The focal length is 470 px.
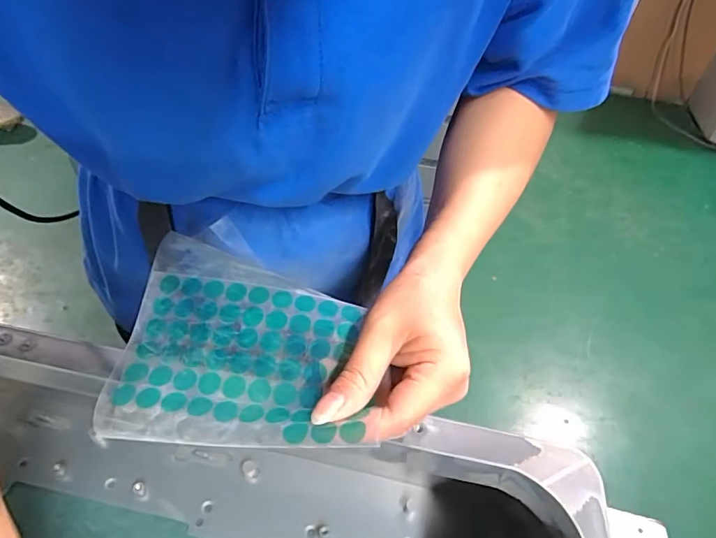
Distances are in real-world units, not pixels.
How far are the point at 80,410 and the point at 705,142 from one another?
2.752 meters

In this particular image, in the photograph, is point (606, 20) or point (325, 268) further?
point (325, 268)

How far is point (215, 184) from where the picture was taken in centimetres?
27.4

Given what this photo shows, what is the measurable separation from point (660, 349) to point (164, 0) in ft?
5.649

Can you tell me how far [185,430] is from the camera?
0.723ft

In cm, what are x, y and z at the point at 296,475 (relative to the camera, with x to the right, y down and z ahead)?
(-4.5, 15.2, 34.9)

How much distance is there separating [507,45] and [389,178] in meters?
0.111

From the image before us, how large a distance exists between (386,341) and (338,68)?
5.13 inches

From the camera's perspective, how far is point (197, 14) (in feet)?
0.631

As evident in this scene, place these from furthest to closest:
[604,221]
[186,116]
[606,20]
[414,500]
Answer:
[604,221]
[414,500]
[606,20]
[186,116]

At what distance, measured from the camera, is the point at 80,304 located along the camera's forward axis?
134.0cm

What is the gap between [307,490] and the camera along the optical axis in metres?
0.343

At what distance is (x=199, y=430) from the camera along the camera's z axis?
0.221 m

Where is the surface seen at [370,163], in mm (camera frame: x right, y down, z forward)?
(8, -67, 303)

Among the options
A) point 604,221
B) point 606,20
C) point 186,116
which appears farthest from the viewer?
point 604,221

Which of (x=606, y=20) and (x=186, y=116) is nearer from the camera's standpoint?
(x=186, y=116)

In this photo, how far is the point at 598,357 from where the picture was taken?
55.43 inches

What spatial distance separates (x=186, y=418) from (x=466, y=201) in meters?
0.196

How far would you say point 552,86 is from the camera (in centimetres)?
30.6

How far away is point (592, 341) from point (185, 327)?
1.436 meters

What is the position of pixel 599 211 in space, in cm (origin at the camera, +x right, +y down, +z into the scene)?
(94.3, -22.4, 184.7)

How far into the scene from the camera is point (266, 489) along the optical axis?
341mm

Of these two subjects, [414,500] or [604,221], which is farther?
[604,221]
